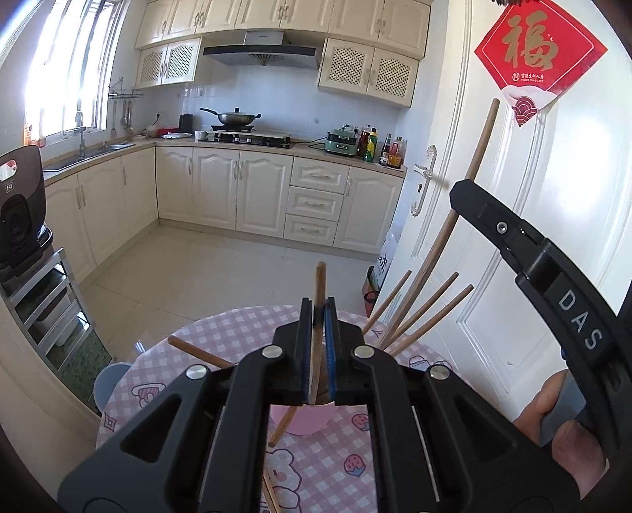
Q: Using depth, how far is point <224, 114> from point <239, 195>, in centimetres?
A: 70.2 centimetres
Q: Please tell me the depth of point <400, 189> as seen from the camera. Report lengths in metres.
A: 1.701 metres
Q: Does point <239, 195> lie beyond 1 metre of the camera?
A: yes
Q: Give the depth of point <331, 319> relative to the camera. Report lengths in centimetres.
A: 10.0 centimetres
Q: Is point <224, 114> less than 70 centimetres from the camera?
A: no
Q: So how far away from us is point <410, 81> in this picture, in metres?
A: 1.520 metres
